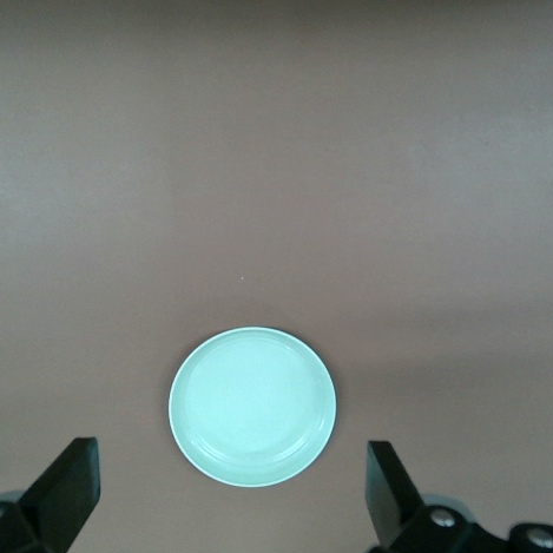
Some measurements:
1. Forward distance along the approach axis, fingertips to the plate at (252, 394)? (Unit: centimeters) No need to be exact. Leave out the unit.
39
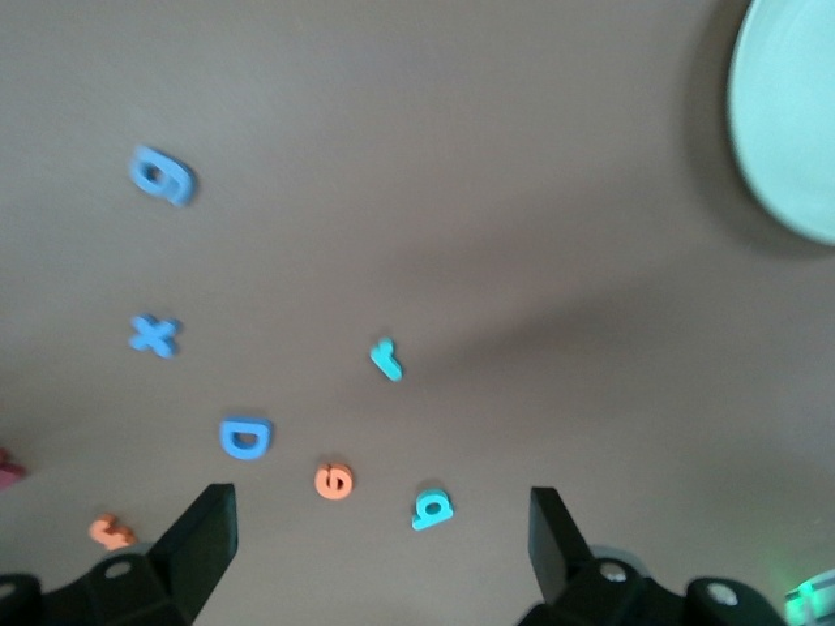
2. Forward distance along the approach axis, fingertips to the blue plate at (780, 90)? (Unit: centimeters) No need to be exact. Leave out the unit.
15
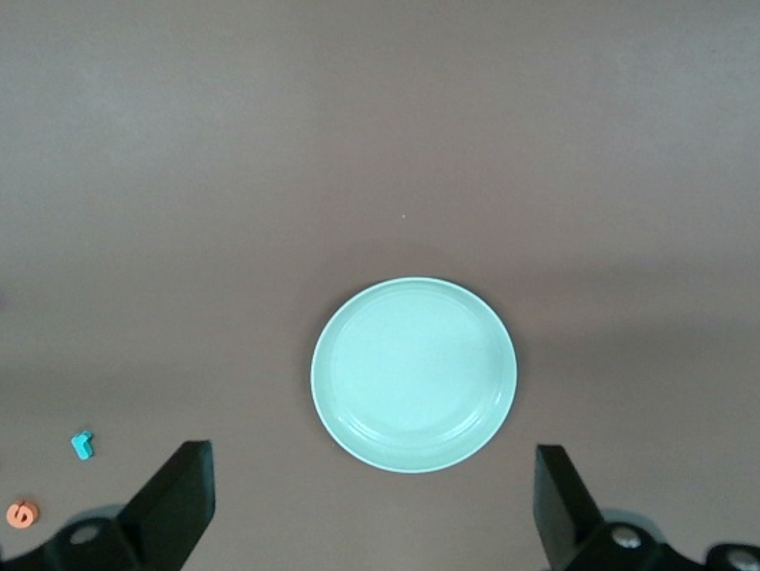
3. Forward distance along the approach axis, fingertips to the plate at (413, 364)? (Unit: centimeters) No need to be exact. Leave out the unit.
37
